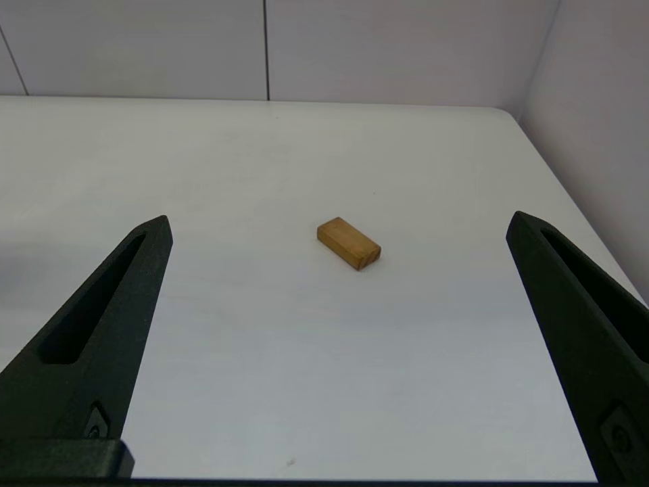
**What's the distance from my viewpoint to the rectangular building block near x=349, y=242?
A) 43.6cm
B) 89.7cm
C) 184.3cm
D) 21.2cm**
A)

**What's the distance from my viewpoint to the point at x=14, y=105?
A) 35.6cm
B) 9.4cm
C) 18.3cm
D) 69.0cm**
D)

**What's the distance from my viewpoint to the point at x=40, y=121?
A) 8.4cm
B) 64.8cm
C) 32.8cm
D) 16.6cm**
B)

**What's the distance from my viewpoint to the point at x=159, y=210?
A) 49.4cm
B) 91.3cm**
A)

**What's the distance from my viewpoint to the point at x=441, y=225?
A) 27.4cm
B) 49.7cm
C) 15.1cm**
B)

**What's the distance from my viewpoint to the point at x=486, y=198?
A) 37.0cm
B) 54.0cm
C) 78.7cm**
B)

